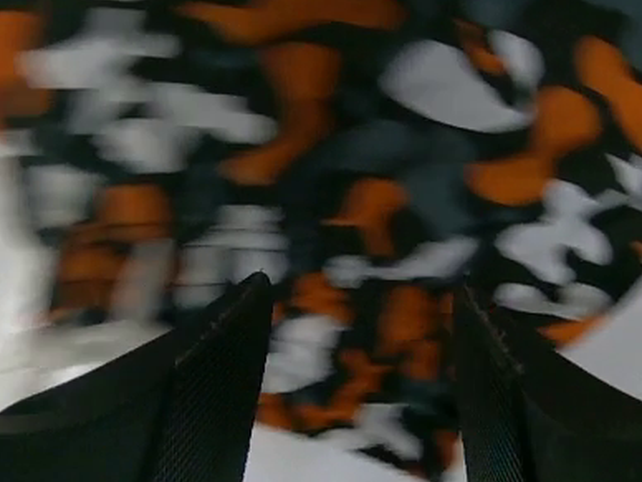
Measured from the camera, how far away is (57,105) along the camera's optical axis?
0.768 feet

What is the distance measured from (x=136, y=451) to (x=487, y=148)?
7.84 inches

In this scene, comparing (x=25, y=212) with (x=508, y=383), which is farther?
(x=25, y=212)

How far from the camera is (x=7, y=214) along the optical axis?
0.25 m

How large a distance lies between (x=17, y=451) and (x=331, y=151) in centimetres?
19.9

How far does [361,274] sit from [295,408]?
6.0cm

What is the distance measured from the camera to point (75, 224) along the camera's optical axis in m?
0.25

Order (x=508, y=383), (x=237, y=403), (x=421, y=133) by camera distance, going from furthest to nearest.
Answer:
(x=421, y=133), (x=237, y=403), (x=508, y=383)

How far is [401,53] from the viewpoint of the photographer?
234 mm

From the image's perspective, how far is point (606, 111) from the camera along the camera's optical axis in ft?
0.79

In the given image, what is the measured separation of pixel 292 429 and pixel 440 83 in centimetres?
14.9

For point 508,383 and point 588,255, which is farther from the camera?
point 588,255

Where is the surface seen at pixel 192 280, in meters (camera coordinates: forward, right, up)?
(0.251, -0.048, -0.015)

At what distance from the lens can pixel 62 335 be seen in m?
0.26

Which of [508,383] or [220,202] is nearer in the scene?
[508,383]

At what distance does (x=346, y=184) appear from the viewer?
24.6cm

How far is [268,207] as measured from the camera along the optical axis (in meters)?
0.24

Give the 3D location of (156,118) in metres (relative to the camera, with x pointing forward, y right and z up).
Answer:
(0.237, -0.058, 0.044)

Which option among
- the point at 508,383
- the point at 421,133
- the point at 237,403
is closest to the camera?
the point at 508,383

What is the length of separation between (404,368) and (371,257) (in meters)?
0.05

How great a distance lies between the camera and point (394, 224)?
25.0cm

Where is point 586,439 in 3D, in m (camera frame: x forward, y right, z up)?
(0.053, 0.022, -0.017)
